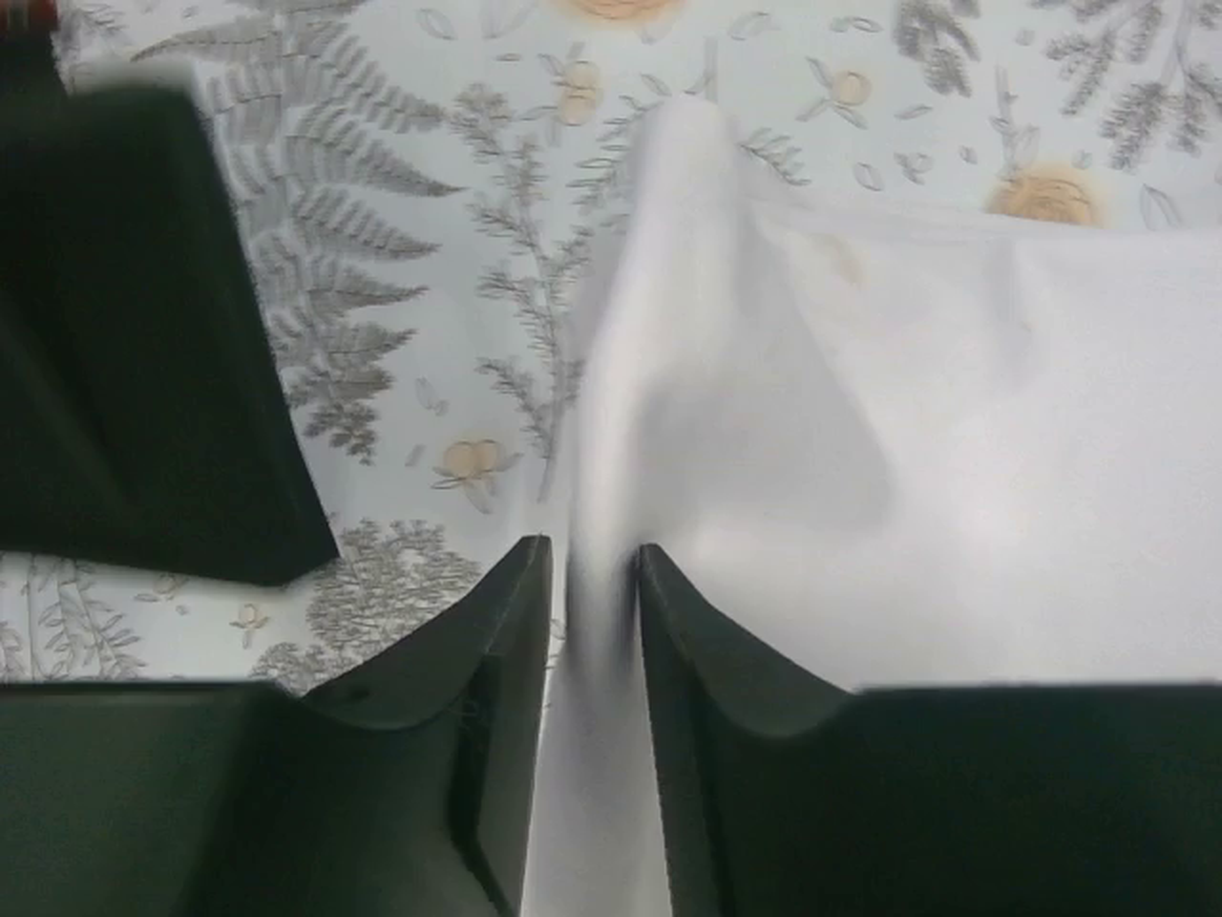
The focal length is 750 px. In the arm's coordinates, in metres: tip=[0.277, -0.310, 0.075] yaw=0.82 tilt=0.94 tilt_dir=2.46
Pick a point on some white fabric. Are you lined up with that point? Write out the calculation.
White fabric: at (919, 438)
Spot straight below the gripper: (589, 555)
Offset right in the image ~ 0.081 m
Offset up in the image ~ 0.028 m
Image right, in the arm's axes = (cos(yaw), sin(yaw)) = (cos(0.82), sin(0.82)) = (0.682, 0.731)
Image up, in the arm's axes = (-sin(yaw), cos(yaw)) = (-0.731, 0.682)
Move = offset right * image right + offset up * image up = 0.081 * (0.682, 0.731) + 0.028 * (-0.731, 0.682) = (0.035, 0.078) m
Goal = tip + move = (0.277, -0.310) + (0.035, 0.078) = (0.312, -0.232) m
Length of the move = sqrt(0.035**2 + 0.078**2) = 0.085 m
Lined up (within 0.02 m)? 0.085 >= 0.02, so no
